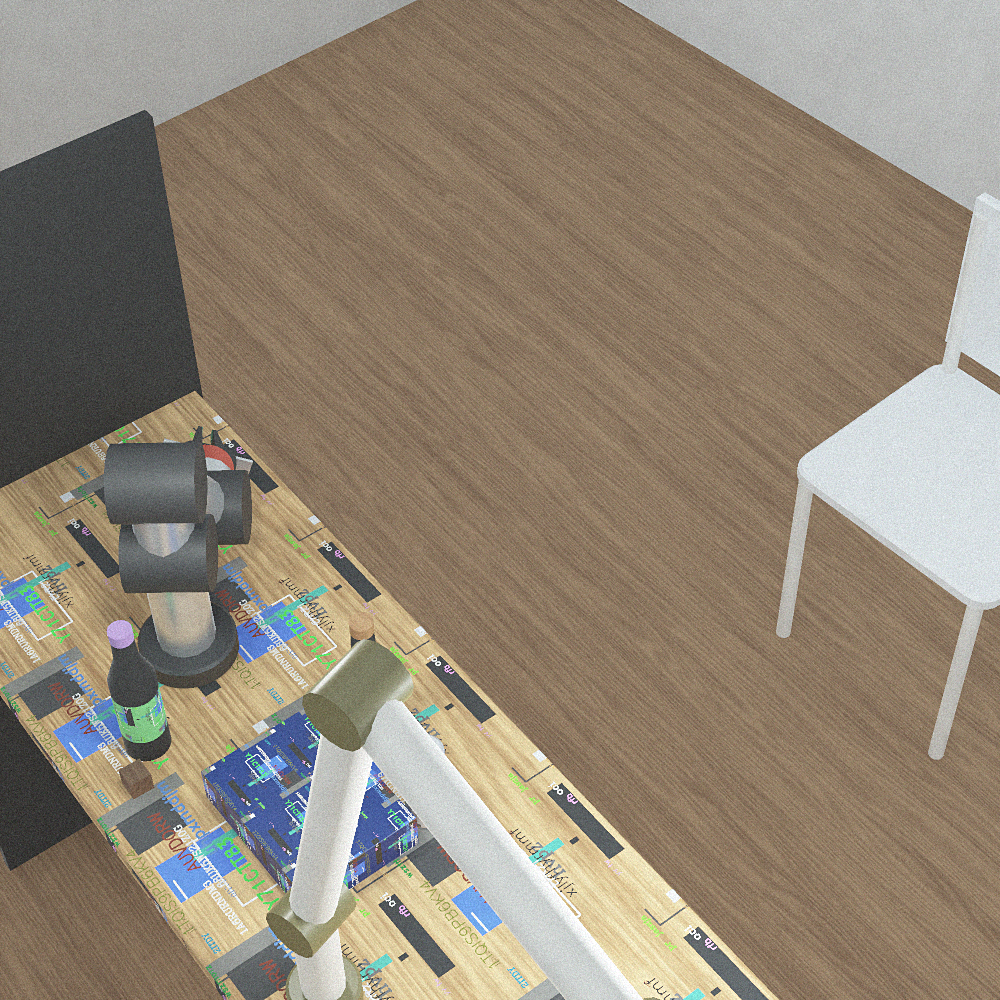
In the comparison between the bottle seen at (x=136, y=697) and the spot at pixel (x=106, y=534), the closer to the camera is the bottle seen at (x=136, y=697).
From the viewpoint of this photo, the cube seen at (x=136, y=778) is 236cm away.
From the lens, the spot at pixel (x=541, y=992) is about 218cm away.
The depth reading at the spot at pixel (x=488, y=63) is 495cm.
